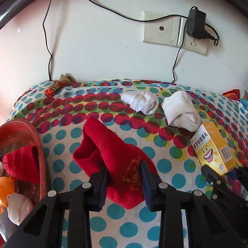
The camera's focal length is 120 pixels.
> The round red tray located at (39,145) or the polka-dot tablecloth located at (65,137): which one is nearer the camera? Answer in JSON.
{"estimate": "round red tray"}
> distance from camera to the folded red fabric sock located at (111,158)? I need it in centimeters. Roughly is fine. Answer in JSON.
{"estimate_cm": 9}
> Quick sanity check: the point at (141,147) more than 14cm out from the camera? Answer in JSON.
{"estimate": true}
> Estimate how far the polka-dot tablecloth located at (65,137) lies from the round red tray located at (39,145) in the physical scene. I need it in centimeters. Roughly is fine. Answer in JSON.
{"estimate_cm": 6}
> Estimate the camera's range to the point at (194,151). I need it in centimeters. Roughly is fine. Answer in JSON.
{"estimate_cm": 18}
